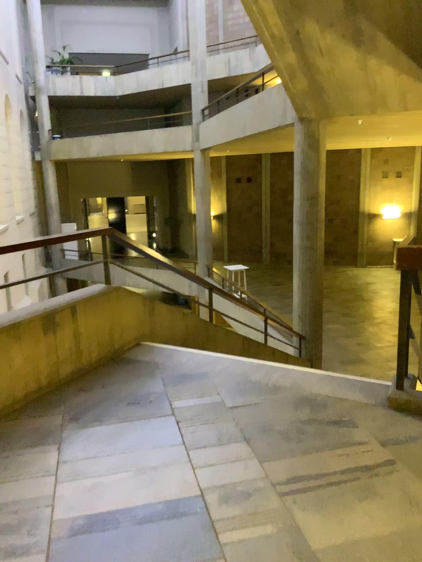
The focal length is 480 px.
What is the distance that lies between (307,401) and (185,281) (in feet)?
7.15

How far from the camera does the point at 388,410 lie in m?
2.69

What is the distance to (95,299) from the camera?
135 inches

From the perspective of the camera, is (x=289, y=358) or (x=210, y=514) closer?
(x=210, y=514)

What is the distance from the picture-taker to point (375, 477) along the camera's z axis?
82.7 inches

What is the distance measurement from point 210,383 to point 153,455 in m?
0.86

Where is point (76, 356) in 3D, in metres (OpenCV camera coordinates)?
(-0.91, 0.51, 3.27)

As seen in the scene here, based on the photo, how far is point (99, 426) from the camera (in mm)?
2595

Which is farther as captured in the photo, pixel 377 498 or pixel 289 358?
pixel 289 358

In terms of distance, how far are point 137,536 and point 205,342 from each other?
2281 mm

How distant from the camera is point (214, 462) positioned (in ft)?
7.38

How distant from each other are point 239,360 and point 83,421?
1249mm

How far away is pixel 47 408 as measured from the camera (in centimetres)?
280

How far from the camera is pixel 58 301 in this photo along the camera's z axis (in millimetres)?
3145

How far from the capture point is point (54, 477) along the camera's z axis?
2.16m

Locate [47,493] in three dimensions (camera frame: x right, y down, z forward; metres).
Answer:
(-0.69, 0.90, 2.05)

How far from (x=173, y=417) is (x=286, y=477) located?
31.3 inches

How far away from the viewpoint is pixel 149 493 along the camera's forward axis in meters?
2.04

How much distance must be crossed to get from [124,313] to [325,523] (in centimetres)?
226

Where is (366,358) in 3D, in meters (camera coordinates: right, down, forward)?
(1.07, 0.54, 3.35)
